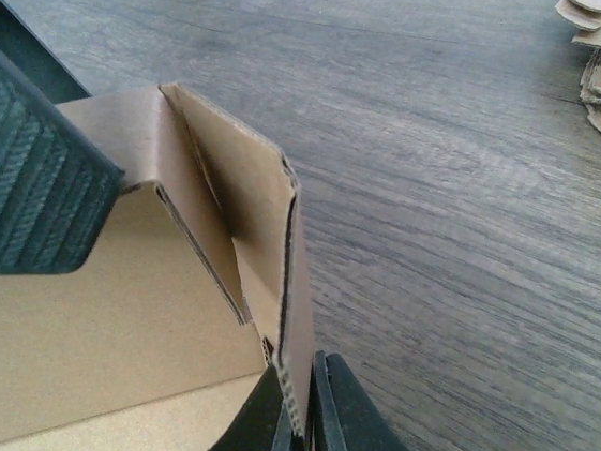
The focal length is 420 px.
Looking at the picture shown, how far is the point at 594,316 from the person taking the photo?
163 millimetres

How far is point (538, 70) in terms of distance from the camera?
0.837 ft

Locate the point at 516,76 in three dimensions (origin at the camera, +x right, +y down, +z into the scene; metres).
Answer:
(0.133, -0.091, 0.255)

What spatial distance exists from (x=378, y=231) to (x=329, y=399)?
138mm

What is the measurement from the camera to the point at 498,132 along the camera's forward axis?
0.23 meters

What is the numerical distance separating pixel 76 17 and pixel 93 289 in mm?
433

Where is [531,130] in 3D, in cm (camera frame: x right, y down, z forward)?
(12.6, -5.2, 22.7)

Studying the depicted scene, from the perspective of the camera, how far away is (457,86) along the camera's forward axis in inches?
10.19

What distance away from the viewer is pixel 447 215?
20.3cm

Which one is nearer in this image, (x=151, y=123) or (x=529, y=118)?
(x=151, y=123)

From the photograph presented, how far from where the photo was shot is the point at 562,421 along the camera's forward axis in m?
0.14

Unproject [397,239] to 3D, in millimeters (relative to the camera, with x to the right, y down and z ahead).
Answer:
(47, 7, 200)

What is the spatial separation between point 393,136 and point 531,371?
0.14 m

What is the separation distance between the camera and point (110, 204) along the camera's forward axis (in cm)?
5.4

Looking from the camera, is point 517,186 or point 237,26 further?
point 237,26

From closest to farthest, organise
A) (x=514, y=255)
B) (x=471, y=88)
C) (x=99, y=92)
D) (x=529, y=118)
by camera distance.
(x=514, y=255)
(x=529, y=118)
(x=471, y=88)
(x=99, y=92)

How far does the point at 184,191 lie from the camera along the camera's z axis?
8.4 centimetres

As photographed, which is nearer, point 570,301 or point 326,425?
point 326,425

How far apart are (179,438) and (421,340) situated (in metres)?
0.10

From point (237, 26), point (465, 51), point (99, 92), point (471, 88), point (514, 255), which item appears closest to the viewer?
point (514, 255)

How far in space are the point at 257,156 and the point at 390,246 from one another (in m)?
0.13

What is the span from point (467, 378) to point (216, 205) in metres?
0.12

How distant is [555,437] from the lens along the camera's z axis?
0.14 metres
